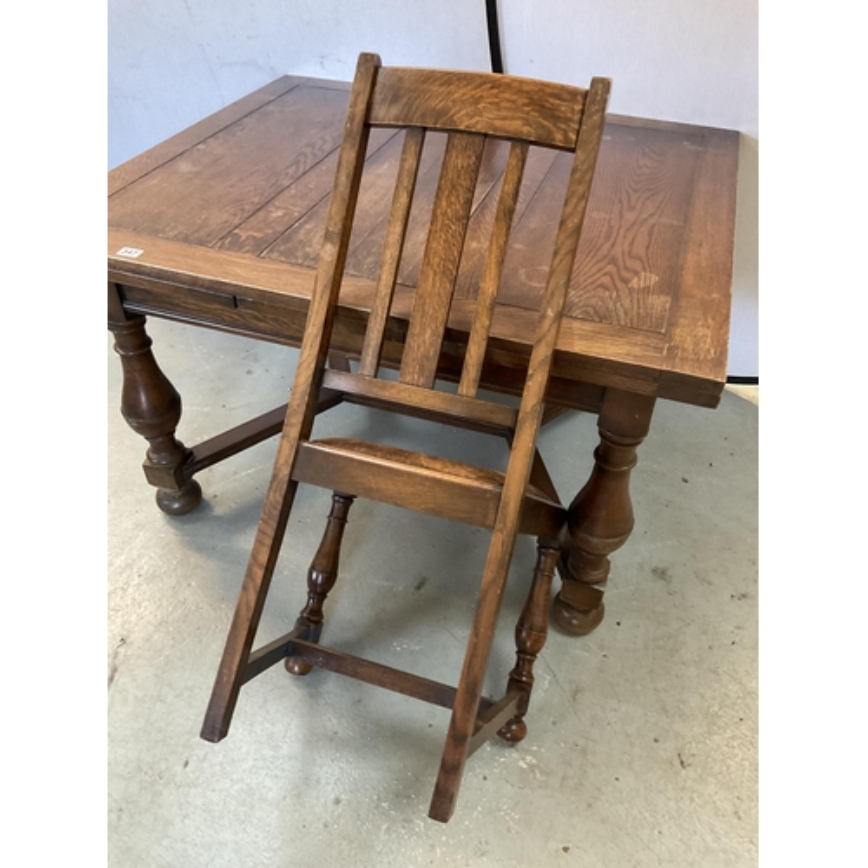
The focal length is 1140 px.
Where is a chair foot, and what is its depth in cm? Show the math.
Location: (530, 639)
Opposite edges: (511, 743), (549, 544)
Apparent size = √((549 − 511)² + (743 − 544)²) = 203 px
Physical size ≈ 36.4 cm
Depth = focal length × physical size ÷ apparent size = 1140 × 36.4 ÷ 203 = 204.4 cm
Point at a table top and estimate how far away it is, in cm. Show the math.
Location: (275, 212)
Opposite edges: (113, 197), (728, 269)
Apparent size = √((728 − 113)² + (269 − 197)²) = 619 px
Physical size ≈ 109.8 cm
Depth = focal length × physical size ÷ apparent size = 1140 × 109.8 ÷ 619 = 202.2 cm
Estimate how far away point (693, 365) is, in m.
1.715
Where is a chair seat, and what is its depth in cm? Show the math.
Location: (420, 483)
Opposite edges: (299, 455), (563, 518)
Apparent size = √((563 − 299)² + (518 − 455)²) = 271 px
Physical size ≈ 40.8 cm
Depth = focal length × physical size ÷ apparent size = 1140 × 40.8 ÷ 271 = 171.6 cm
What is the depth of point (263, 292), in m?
1.876
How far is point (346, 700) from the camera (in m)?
2.148
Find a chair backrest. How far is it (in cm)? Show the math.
Location: (452, 214)
Opposite edges: (386, 398), (504, 75)
Apparent size = √((504 − 386)² + (398 − 75)²) = 344 px
Physical size ≈ 51.1 cm
Depth = focal length × physical size ÷ apparent size = 1140 × 51.1 ÷ 344 = 169.3 cm
